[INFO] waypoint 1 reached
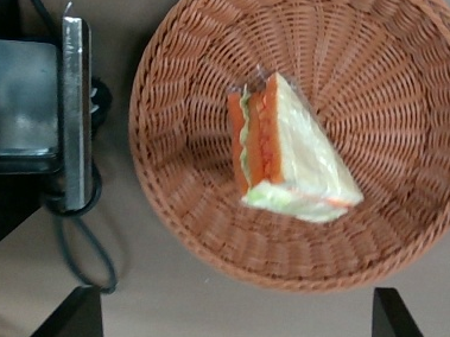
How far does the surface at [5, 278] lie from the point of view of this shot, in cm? 53.0 centimetres
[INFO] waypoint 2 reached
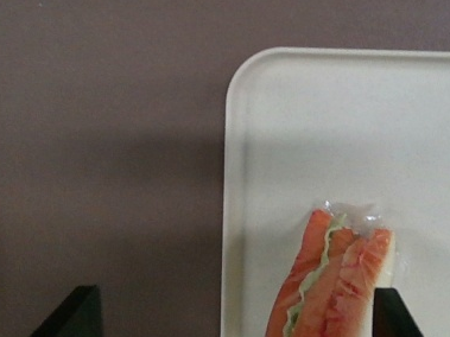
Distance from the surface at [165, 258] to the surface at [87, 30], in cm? 16.0 centimetres
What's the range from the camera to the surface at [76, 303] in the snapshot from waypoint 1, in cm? 13.9 centimetres
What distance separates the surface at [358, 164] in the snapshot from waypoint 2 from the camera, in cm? 27.5 centimetres
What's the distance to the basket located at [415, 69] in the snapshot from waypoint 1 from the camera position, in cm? 37.5 centimetres
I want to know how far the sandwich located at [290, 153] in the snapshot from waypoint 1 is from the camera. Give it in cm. 31.5 centimetres
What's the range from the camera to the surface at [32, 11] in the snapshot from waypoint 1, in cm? 41.7 centimetres
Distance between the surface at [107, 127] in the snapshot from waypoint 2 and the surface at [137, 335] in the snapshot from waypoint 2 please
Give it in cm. 14.6 centimetres
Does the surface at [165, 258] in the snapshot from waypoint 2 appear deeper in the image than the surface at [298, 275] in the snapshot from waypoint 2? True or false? True
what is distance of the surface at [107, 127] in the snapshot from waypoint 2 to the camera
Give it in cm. 31.7 centimetres
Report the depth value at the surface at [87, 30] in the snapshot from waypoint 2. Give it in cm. 31.0 centimetres
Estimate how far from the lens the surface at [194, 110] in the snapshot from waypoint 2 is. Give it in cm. 29.9 centimetres
